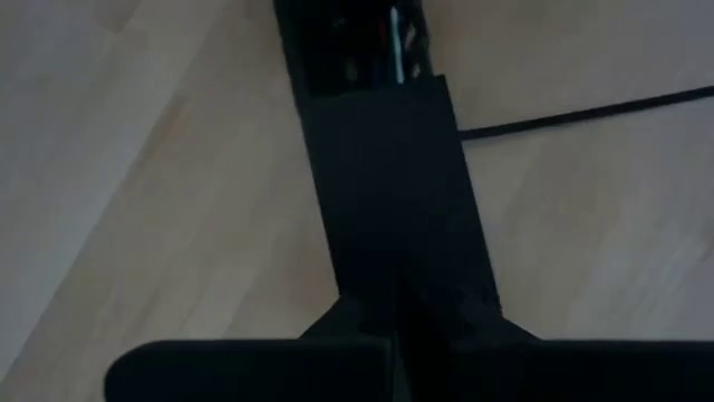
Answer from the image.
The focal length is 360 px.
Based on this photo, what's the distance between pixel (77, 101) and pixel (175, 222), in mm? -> ~85 mm
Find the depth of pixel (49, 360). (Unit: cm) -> ~17.5 cm
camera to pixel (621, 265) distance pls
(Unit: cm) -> ~16.3 cm
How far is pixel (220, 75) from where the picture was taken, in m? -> ~0.184 m
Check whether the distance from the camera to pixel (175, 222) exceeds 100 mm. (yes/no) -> yes
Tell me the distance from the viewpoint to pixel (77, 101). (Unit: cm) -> ~18.8 cm
